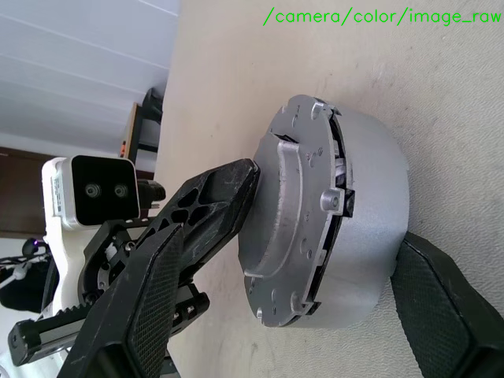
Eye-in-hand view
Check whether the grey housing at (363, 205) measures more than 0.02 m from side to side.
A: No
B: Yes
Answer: B
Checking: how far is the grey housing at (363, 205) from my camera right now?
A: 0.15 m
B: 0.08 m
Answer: B
